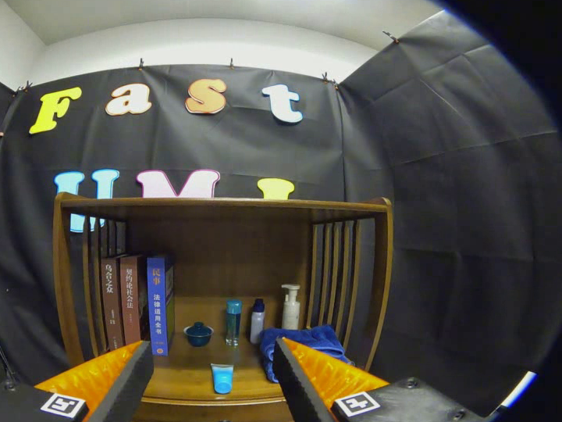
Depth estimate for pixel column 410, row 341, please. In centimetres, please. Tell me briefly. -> Approximately 80.8 cm.
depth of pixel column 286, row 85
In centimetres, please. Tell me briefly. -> Depth: 119.3 cm.
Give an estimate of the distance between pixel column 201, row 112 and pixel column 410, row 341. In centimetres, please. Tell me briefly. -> It comes to 140.2 cm.
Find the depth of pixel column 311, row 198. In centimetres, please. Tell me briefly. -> Somewhere near 111.6 cm.
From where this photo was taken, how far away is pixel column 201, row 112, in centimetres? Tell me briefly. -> Maybe 103.5 cm.
